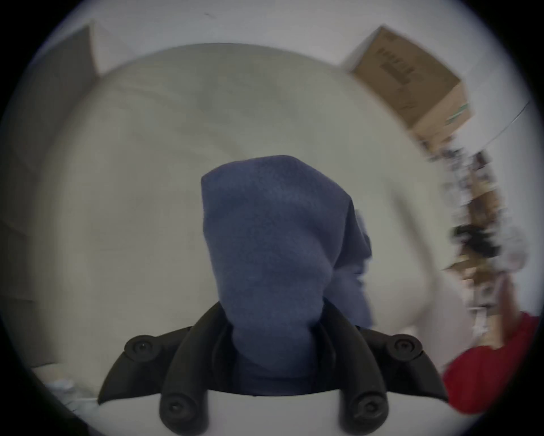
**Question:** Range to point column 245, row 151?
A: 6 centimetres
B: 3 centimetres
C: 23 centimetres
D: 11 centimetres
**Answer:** C

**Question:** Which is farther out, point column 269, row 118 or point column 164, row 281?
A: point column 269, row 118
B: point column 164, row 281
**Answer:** A

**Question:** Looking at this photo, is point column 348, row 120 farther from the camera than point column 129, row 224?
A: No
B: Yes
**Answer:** B

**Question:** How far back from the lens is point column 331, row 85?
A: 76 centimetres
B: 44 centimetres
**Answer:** B

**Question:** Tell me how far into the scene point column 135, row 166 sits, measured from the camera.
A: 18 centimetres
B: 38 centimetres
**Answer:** A

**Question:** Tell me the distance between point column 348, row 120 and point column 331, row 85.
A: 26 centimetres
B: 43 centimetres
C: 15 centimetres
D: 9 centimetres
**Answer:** A

